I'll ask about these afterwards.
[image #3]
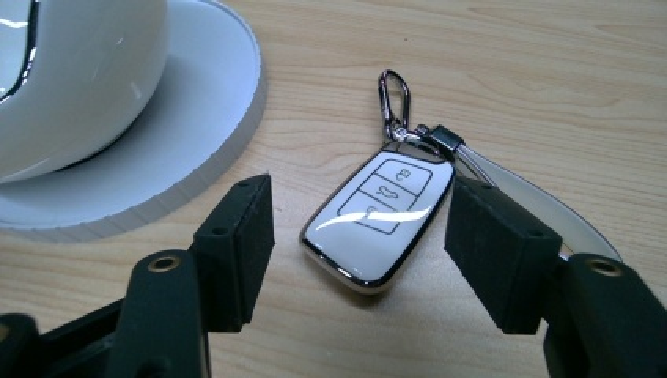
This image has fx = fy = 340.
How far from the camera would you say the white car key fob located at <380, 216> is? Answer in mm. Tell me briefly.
133 millimeters.
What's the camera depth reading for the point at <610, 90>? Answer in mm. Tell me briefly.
182 millimeters.
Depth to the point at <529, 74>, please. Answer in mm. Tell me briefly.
Somewhere near 190 millimeters.
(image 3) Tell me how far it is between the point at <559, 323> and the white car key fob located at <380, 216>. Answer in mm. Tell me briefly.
Somewhere around 73 millimeters.
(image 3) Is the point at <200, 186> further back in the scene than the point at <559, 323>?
yes
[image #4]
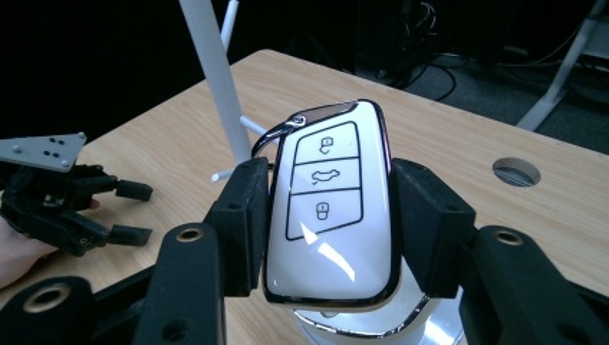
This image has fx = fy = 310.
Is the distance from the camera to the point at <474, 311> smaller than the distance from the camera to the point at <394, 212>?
yes
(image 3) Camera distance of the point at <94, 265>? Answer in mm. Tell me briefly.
Roughly 146 millimeters.
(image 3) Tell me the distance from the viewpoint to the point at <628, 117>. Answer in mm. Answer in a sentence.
Its depth is about 173 millimeters.
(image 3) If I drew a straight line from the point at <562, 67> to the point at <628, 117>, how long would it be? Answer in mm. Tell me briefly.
Close to 43 millimeters.
